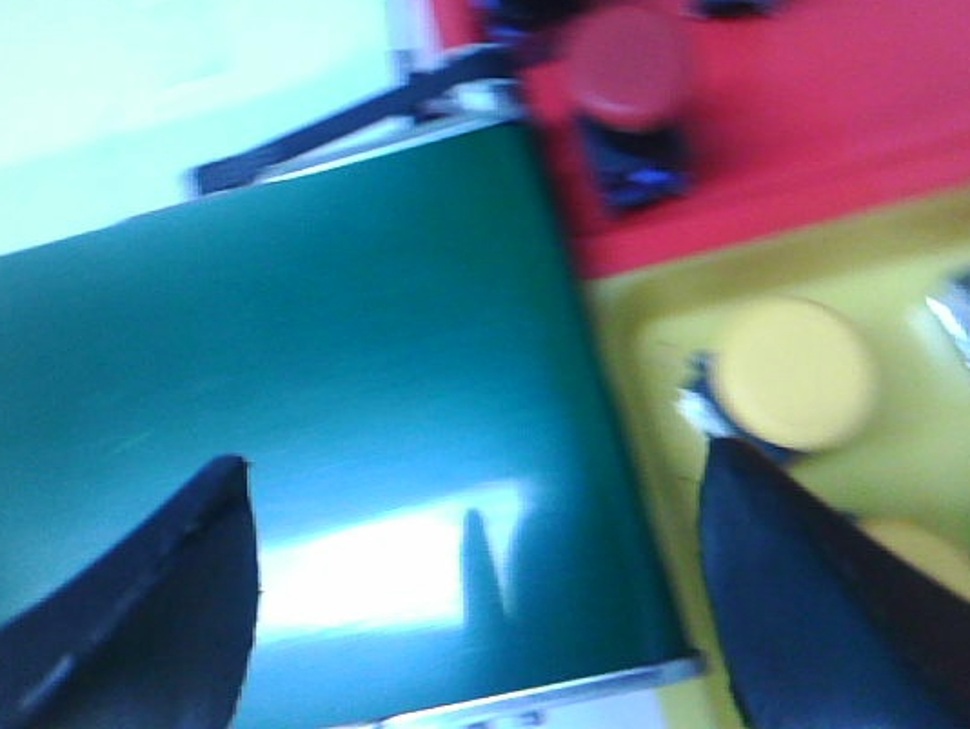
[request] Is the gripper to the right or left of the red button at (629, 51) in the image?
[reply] Left.
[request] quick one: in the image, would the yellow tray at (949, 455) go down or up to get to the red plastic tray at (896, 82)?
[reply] Up.
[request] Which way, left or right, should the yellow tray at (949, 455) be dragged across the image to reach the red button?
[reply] Left.
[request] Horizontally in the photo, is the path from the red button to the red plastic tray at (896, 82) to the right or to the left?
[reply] Right.
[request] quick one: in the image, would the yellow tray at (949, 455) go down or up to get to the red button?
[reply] Up.
